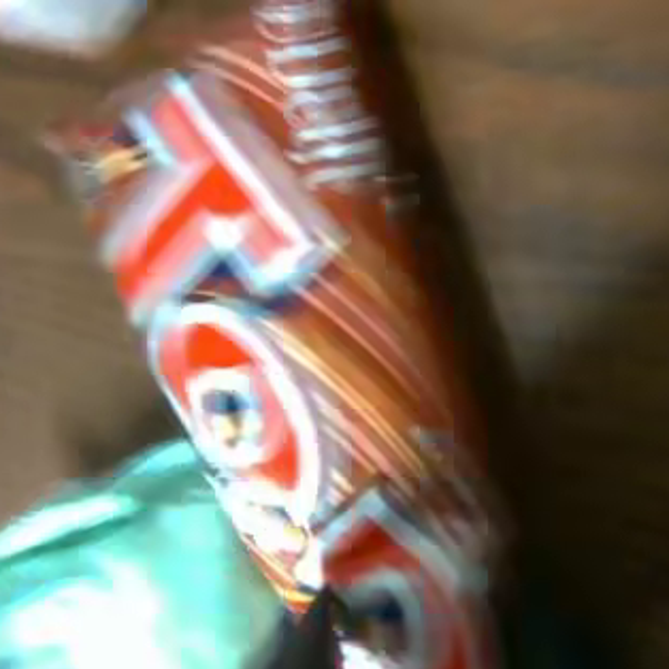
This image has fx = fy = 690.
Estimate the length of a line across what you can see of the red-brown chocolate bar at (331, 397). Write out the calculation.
Physical size ≈ 3.5 cm
Endpoints: (197, 444), (449, 358)
Apparent size = √((449 − 197)² + (444 − 358)²) = 266 px
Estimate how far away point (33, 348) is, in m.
0.15
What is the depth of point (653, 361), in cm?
8.2
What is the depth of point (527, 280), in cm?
8.9
